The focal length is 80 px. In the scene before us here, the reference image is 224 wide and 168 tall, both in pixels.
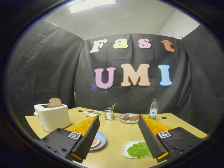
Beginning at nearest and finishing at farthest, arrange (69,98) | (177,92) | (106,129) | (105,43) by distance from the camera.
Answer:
(106,129) → (177,92) → (69,98) → (105,43)

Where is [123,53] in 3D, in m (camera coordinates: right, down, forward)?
(0.156, -0.528, 1.043)

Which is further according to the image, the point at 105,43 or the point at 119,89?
the point at 105,43

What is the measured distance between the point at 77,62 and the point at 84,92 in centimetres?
60.7

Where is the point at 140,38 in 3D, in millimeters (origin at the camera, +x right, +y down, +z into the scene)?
(448, -914, 1024)

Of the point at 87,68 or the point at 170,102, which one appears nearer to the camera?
the point at 170,102

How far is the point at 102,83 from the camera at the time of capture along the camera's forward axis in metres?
1.05

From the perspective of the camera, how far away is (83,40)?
125.9cm

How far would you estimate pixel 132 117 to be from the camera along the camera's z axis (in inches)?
23.11

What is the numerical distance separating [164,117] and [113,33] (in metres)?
1.70

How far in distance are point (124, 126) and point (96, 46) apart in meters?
1.38

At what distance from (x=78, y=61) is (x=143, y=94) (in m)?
1.21

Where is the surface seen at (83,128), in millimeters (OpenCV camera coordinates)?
(-43, 72, 87)

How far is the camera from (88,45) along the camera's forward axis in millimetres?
1237

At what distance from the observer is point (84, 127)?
91 mm

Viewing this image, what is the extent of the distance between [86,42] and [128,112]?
158.9 cm

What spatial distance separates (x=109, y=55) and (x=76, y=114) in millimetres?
1011

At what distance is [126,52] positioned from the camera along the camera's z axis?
3.385 ft

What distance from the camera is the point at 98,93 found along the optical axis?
104.4 centimetres

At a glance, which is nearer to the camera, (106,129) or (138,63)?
(106,129)

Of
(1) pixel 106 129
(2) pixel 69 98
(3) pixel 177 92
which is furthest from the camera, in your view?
(2) pixel 69 98

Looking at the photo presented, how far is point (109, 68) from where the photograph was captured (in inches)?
41.60

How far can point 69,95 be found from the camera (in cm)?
104.1
